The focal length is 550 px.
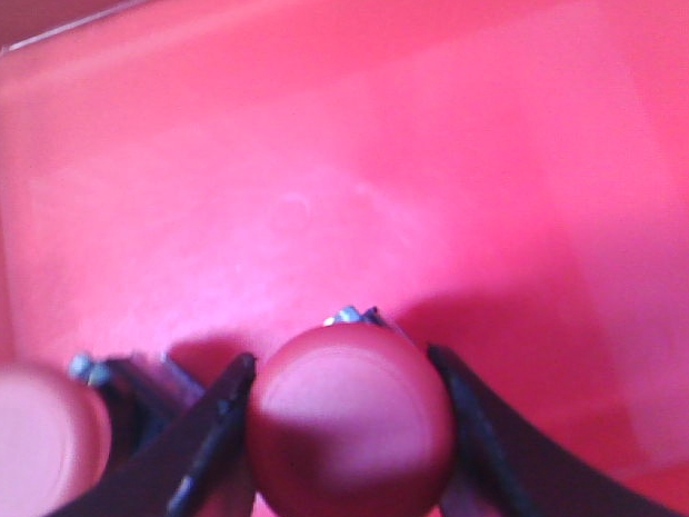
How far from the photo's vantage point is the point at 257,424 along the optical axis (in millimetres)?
88

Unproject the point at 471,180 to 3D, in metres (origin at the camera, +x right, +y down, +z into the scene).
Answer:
(0.045, -0.028, 0.196)

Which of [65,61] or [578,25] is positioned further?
[65,61]

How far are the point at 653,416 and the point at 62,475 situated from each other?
16.6cm

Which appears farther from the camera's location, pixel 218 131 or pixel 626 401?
pixel 218 131

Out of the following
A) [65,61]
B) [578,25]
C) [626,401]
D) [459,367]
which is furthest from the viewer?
[65,61]

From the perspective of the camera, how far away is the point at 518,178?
0.634 ft

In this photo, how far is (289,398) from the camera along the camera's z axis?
8.9 centimetres

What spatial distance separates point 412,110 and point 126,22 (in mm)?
126

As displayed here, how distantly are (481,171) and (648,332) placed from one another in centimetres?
7.5

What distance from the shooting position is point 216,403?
0.092m

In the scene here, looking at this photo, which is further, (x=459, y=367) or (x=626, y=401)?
(x=626, y=401)

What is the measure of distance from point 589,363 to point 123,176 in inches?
7.20

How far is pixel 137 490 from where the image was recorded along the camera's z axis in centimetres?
6.9

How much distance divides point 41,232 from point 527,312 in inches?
7.31

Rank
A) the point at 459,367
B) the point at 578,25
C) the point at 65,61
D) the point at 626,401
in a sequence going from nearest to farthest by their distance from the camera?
the point at 459,367 → the point at 626,401 → the point at 578,25 → the point at 65,61

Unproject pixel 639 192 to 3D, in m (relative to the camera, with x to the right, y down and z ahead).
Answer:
(0.099, -0.022, 0.187)

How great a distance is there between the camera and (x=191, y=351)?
0.199 m

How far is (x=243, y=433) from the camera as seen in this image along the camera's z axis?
0.291 ft

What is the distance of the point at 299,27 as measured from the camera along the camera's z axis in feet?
0.706

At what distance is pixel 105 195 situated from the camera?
21.6cm

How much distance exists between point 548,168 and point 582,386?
0.074m

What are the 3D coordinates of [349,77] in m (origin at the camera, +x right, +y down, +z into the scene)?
(0.002, -0.070, 0.209)
